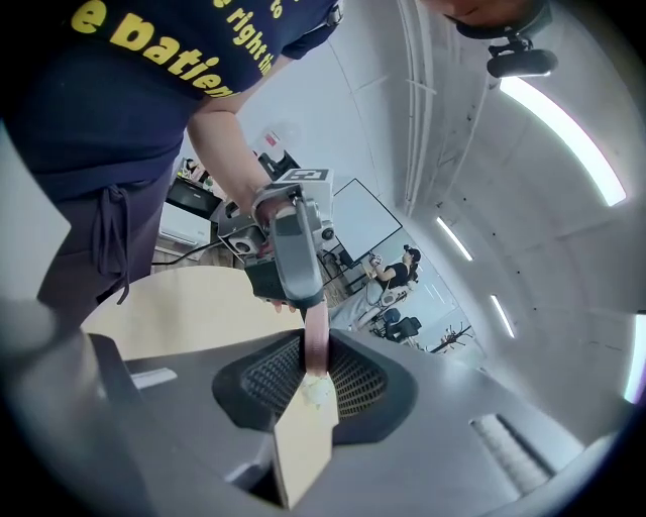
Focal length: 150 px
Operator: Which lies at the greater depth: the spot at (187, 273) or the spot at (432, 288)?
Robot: the spot at (432, 288)
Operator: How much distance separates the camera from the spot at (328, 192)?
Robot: 17.7 cm
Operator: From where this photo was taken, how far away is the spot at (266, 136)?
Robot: 127.6 cm
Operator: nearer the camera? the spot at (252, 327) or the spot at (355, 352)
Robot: the spot at (355, 352)
